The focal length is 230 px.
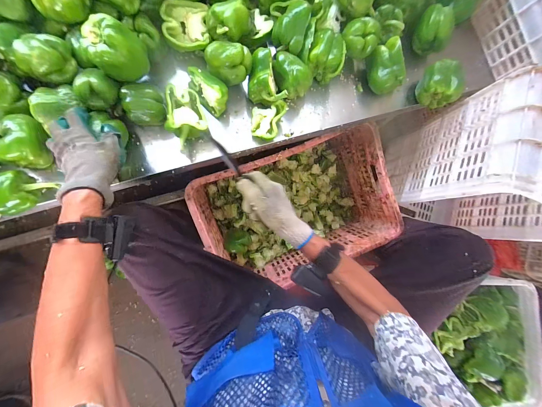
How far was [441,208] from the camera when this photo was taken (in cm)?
95.3

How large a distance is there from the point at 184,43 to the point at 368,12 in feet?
1.261

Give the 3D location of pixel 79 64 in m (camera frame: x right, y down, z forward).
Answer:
(-0.350, -0.255, 0.422)

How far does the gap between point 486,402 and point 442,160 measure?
2.119ft

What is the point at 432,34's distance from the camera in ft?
1.719

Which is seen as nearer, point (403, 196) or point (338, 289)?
point (338, 289)

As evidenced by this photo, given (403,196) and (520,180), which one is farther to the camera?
(403,196)

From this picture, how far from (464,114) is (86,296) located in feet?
2.899

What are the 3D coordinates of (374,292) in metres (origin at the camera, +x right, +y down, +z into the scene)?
(0.167, 0.143, 0.370)

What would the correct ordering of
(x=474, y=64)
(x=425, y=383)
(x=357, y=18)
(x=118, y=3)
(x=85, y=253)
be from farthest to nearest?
(x=474, y=64), (x=357, y=18), (x=118, y=3), (x=85, y=253), (x=425, y=383)

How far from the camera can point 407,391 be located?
26.1 cm

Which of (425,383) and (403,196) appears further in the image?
(403,196)

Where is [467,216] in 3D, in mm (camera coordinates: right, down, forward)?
(751, 48, 882)

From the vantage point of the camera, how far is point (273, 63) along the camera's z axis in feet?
1.587

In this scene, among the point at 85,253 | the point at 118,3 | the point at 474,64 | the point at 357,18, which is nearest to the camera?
the point at 85,253

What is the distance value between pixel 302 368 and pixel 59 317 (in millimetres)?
286

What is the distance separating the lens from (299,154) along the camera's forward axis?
0.801m

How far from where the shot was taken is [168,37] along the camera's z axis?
455mm

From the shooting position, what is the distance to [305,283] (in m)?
0.396

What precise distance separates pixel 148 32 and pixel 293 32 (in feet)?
0.918

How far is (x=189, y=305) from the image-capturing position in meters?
0.420

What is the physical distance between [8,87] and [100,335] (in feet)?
1.467

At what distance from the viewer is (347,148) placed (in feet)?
2.459
